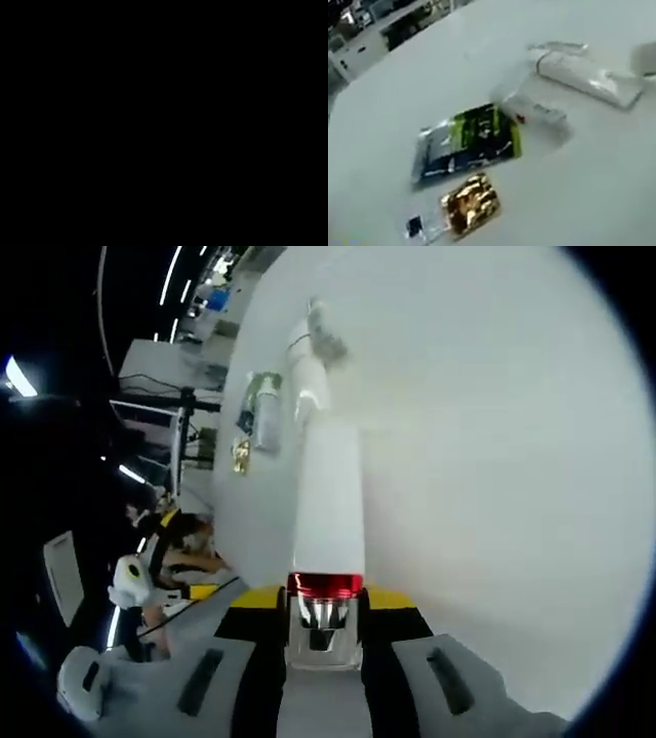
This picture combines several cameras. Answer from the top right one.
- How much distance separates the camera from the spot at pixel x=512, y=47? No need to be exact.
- about 53 cm
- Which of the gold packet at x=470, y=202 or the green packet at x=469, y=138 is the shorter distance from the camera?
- the gold packet
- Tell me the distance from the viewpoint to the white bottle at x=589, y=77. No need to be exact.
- about 32 cm
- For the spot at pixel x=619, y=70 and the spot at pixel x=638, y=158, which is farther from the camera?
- the spot at pixel x=619, y=70
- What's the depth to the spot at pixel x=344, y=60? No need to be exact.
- about 201 cm
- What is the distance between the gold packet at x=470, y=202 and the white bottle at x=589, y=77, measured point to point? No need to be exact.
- about 22 cm
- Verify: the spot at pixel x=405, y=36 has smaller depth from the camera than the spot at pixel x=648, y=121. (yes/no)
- no
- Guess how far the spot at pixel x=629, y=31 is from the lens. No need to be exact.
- about 40 cm
